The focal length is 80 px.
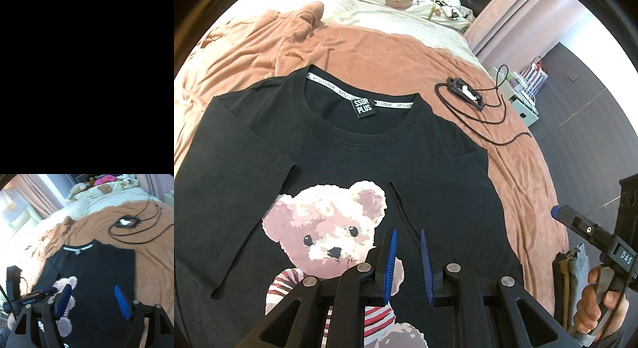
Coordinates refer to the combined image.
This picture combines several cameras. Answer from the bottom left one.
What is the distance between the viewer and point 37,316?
61 mm

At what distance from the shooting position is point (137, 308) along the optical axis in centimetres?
6.0

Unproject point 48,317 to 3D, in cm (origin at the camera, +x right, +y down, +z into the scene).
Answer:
(-3.3, 4.6, 5.4)

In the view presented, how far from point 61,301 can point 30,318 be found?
3.9 centimetres

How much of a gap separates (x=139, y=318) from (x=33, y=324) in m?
0.092

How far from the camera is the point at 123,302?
0.247 ft

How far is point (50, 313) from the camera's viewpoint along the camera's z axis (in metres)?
0.059

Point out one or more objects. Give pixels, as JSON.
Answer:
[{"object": "looping black cable", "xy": [140, 243]}]

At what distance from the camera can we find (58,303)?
0.239ft

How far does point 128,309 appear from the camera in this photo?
0.063m

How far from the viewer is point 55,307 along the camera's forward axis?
69 mm

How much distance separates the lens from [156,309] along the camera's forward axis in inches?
1.99

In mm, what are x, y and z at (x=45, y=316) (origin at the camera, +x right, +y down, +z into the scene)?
(-36, 46, 54)
